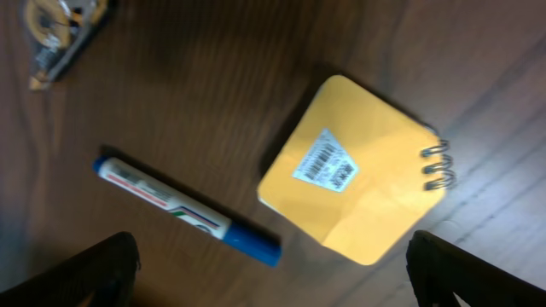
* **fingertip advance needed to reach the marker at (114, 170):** 3.4 in
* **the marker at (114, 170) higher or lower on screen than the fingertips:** Higher
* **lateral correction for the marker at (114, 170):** Left
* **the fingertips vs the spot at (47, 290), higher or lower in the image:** Higher
